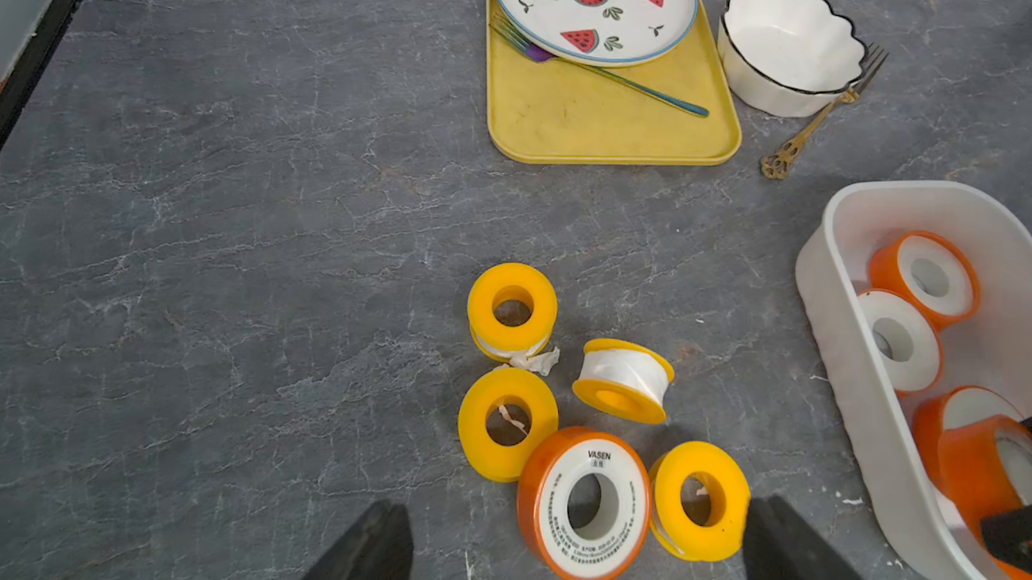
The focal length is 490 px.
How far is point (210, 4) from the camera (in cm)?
43.6
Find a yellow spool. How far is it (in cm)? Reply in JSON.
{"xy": [694, 542], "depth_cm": 27.0}
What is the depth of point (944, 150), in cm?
48.0
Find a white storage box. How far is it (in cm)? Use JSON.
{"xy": [1022, 350], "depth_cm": 35.0}
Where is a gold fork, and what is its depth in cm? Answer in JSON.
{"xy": [778, 163], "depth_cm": 43.8}
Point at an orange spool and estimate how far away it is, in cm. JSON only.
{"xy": [587, 554], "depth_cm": 25.7}
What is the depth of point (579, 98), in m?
0.441
